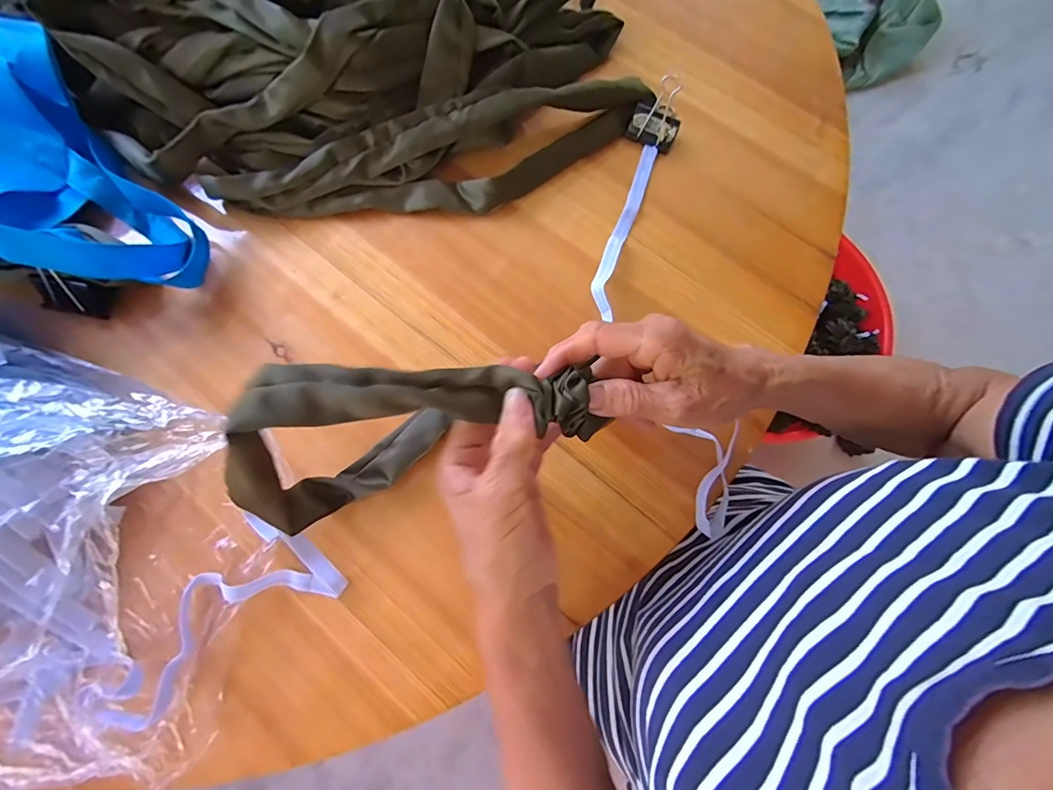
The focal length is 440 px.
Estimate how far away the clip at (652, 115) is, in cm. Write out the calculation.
Edges: (676, 77), (643, 145)
True span ≈ 6.7 cm
Span in pixels = √((676 − 643)² + (145 − 77)²) = 76 px
Distance from the camera = focal length × true span / span in pixels = 440 × 6.7 / 76 = 38.8 cm
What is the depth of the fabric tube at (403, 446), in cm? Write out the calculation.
Edges: (224, 480), (594, 360)
True span ≈ 23.8 cm
Span in pixels = √((594 − 224)² + (480 − 360)²) = 389 px
Distance from the camera = focal length × true span / span in pixels = 440 × 23.8 / 389 = 26.9 cm
